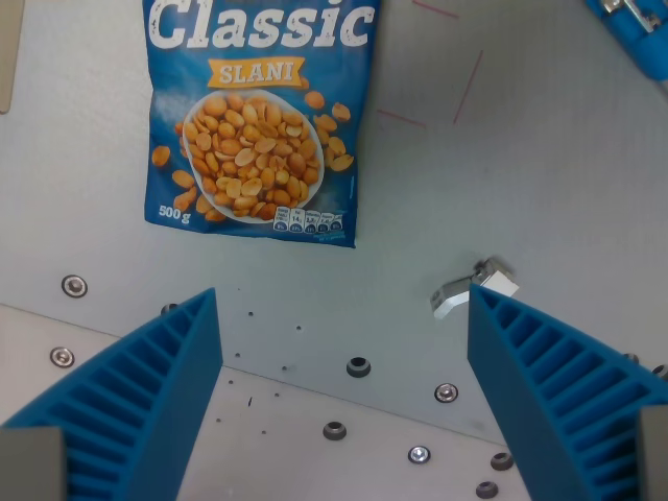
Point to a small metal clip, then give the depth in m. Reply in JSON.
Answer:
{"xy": [455, 296], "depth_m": 0.384}

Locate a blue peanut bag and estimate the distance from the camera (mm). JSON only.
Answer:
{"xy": [256, 114], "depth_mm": 330}

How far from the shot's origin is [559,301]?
0.40m

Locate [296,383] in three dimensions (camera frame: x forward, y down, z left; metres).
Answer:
(0.425, 0.080, 0.026)

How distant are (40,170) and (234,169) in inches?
4.43

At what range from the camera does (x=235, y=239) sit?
0.38 m

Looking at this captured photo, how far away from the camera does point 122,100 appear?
0.35 meters

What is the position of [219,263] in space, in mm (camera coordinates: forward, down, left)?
(387, -1, 71)

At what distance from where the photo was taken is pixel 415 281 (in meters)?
0.39

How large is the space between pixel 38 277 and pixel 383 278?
0.693ft

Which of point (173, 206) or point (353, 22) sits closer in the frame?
point (353, 22)

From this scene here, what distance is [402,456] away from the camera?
452mm

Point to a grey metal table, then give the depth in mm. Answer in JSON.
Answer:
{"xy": [501, 179], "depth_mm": 368}

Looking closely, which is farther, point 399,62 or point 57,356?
point 57,356

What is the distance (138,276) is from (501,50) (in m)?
0.25

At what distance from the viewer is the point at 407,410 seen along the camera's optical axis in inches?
17.14

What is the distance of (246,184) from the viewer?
354mm

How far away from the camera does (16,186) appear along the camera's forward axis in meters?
0.37

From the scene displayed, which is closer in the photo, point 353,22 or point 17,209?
point 353,22

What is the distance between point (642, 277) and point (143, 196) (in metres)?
0.30
